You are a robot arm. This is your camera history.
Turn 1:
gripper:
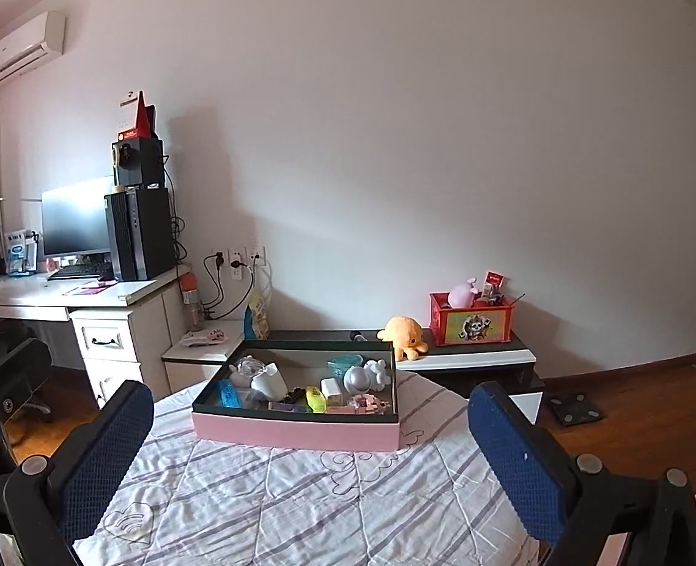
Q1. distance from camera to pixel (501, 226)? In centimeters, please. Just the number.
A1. 155

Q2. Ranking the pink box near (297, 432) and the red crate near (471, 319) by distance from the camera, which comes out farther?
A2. red crate

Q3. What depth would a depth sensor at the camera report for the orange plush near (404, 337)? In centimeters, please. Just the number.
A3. 137

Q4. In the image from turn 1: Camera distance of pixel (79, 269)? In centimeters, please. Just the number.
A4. 149

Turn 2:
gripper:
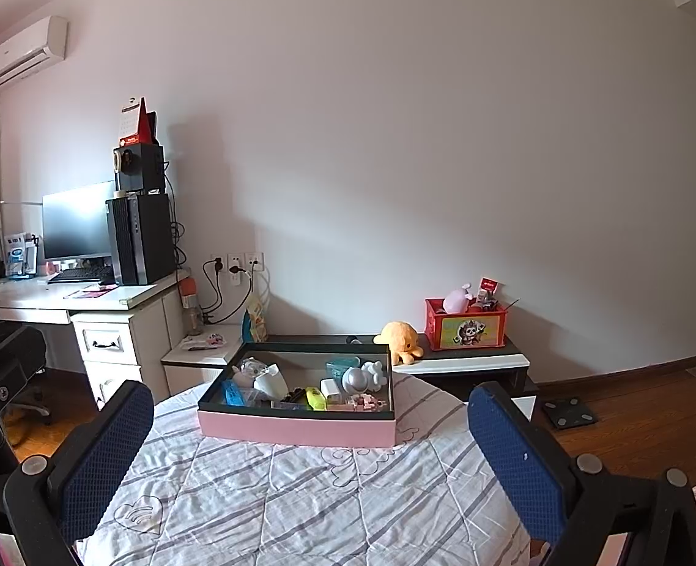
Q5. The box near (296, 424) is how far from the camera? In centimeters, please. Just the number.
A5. 47

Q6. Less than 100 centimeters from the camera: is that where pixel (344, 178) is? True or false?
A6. False

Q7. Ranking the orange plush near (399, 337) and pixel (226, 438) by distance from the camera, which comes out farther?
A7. orange plush near (399, 337)

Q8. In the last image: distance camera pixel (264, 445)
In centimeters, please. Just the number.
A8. 47

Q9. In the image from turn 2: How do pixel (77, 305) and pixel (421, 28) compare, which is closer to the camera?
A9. pixel (77, 305)

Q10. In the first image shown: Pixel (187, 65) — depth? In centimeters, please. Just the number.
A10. 142

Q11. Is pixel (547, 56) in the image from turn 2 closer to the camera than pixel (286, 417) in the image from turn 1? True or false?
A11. False

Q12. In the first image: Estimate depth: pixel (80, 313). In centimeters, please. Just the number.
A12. 112

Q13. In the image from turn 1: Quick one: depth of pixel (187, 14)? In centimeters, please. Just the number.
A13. 135

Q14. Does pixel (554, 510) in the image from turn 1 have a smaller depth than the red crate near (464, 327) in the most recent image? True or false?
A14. True

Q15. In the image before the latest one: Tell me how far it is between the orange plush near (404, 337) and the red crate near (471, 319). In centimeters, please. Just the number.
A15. 29

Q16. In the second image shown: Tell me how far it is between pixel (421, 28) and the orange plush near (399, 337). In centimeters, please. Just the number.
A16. 136

